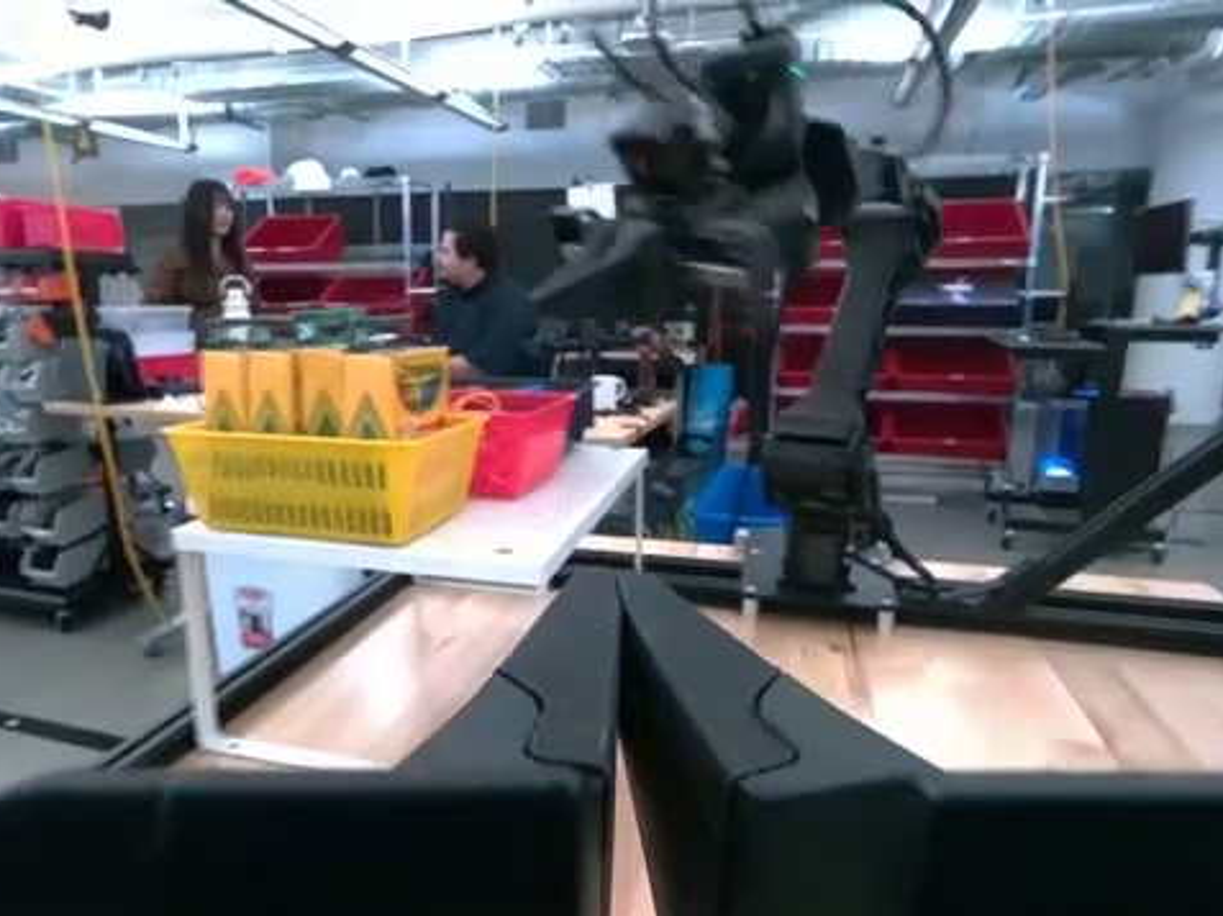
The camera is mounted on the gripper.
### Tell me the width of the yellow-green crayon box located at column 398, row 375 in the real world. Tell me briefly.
Looks like 1.7 inches.

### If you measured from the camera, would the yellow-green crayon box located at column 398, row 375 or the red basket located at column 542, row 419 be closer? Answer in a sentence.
The yellow-green crayon box is the nearer one.

